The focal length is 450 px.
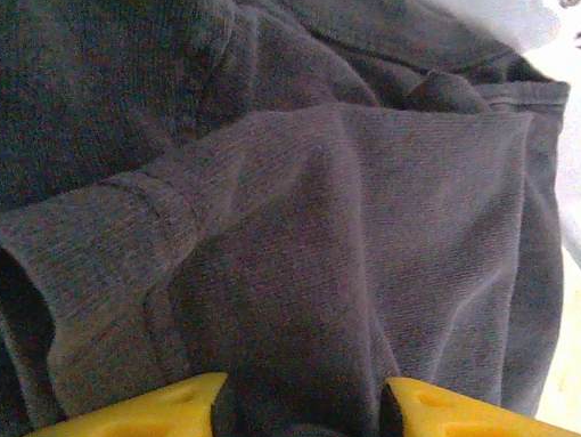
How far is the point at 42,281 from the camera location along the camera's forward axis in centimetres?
6.5

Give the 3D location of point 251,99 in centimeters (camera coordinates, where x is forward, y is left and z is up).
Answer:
(11.2, 1.0, 2.9)

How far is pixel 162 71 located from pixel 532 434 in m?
0.10

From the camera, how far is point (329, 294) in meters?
0.10

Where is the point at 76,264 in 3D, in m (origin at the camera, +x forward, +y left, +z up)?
(0.069, 0.032, -0.007)

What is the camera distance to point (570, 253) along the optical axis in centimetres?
32.2

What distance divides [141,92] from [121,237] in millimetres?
38

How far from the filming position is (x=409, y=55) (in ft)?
0.53

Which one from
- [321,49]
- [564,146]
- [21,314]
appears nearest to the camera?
[21,314]

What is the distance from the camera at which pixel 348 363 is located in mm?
97

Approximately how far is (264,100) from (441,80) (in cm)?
7.0

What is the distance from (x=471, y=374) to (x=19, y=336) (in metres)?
0.12

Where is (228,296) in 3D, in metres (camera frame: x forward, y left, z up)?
(0.092, 0.013, -0.016)

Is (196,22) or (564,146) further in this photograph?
(564,146)

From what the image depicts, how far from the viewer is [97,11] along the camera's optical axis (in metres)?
0.09

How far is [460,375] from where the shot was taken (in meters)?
0.14

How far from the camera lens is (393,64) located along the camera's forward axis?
0.515ft

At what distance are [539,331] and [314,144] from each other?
128 mm

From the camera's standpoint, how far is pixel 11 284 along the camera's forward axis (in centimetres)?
7.0

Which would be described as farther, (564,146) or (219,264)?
(564,146)

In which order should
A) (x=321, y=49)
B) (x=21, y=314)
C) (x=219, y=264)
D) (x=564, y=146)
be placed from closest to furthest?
(x=21, y=314) → (x=219, y=264) → (x=321, y=49) → (x=564, y=146)

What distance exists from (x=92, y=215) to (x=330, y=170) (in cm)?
5.2

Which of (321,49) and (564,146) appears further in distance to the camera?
(564,146)
